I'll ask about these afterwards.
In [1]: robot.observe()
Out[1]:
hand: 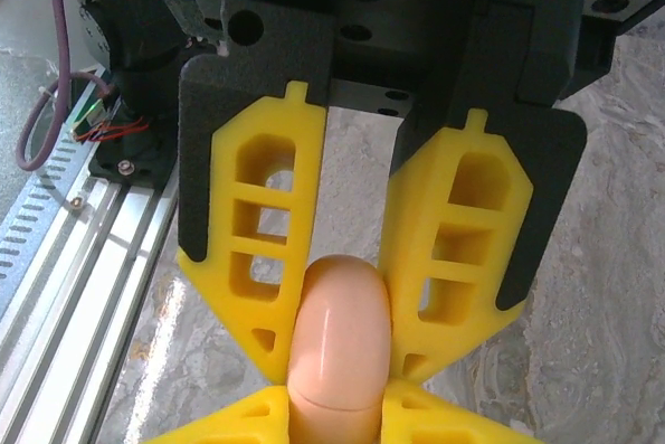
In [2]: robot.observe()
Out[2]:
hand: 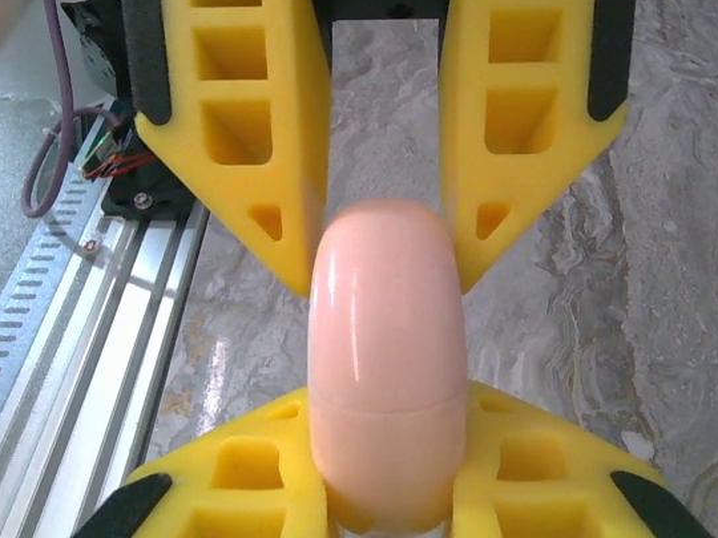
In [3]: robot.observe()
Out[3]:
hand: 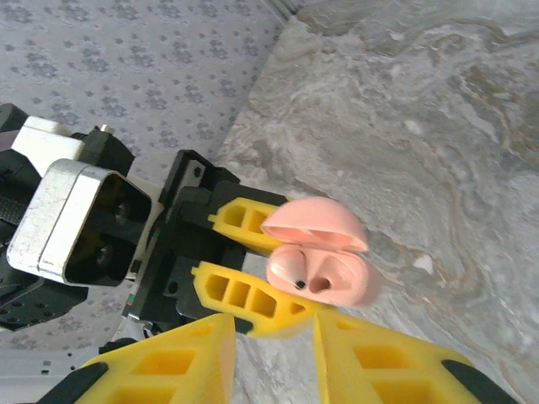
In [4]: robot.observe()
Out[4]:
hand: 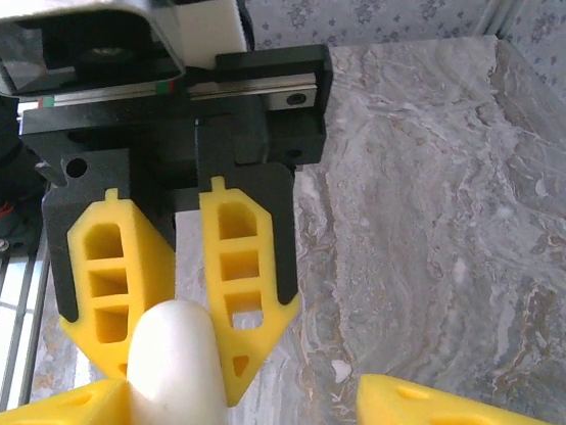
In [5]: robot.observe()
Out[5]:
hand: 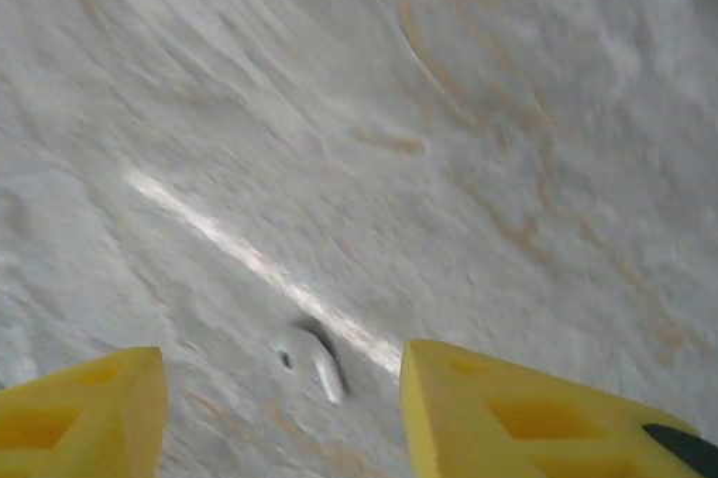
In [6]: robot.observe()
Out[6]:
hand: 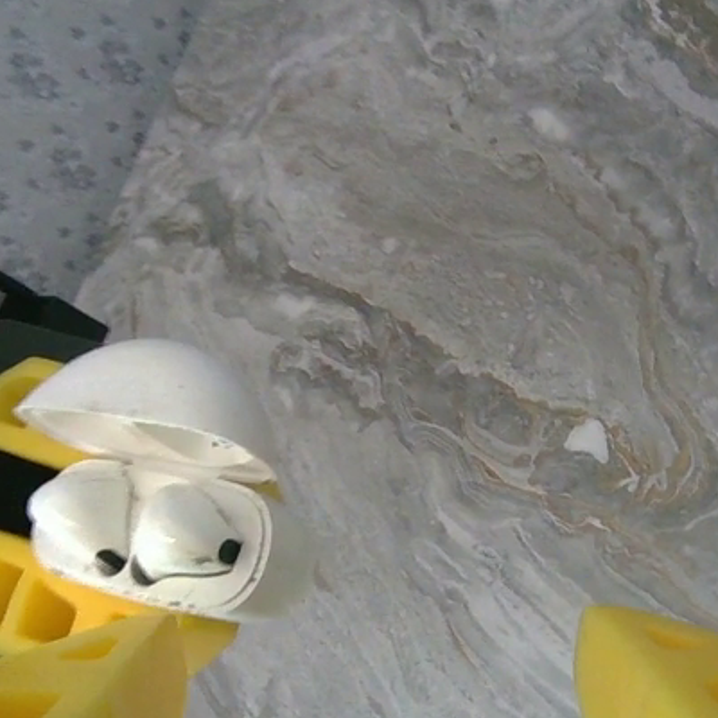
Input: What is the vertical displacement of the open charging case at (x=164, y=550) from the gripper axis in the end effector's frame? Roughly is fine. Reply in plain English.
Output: Looking through the wrist camera, the vertical separation between the gripper's forward line and the open charging case at (x=164, y=550) is 6 mm up.
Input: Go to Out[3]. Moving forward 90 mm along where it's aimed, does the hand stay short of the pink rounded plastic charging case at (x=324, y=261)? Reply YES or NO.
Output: NO
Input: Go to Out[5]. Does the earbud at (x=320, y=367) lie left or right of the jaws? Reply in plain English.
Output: To grasp the earbud at (x=320, y=367), the jaws have to slide right.
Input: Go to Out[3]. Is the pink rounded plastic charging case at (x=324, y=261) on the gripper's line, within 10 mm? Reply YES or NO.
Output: NO
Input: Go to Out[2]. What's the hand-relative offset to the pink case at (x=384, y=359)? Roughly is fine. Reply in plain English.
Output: The three-part move needed to put the fingertips on the pink case at (x=384, y=359) is 1 mm to the left, 33 mm up and 23 mm back.
